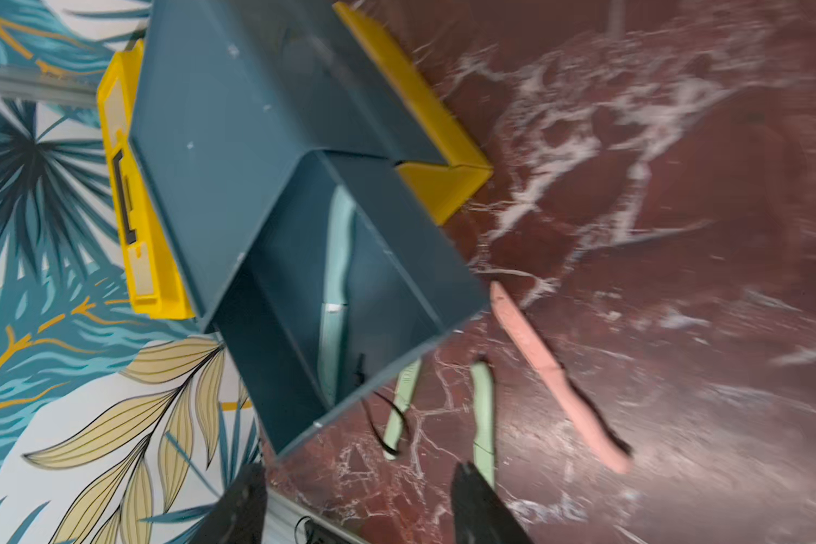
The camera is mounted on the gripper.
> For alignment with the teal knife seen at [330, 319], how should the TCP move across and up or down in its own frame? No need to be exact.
2 cm to the left; 7 cm down.
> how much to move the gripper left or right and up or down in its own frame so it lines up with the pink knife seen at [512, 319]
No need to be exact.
14 cm to the right; 10 cm down.
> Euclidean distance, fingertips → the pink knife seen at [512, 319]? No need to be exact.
29 cm.
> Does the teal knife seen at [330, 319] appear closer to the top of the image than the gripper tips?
Yes.
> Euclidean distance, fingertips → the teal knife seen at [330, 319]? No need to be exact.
19 cm.
